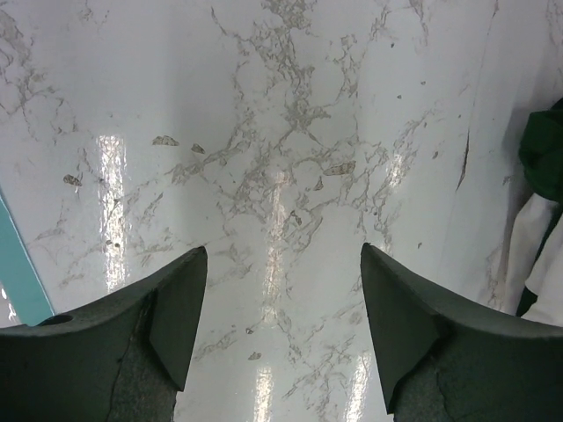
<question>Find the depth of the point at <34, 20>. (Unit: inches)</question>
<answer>The point at <34, 20> sits about 7.4 inches away.</answer>
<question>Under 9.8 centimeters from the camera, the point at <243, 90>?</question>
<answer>No</answer>
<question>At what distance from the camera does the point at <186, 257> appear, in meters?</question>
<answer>0.128 meters from the camera.</answer>
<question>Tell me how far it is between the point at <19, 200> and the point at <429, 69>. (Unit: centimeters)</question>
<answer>Just about 29.7 centimeters.</answer>
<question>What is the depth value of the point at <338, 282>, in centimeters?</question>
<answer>Close to 28.9 centimeters.</answer>
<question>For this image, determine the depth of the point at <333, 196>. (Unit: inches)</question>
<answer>About 10.5 inches from the camera.</answer>
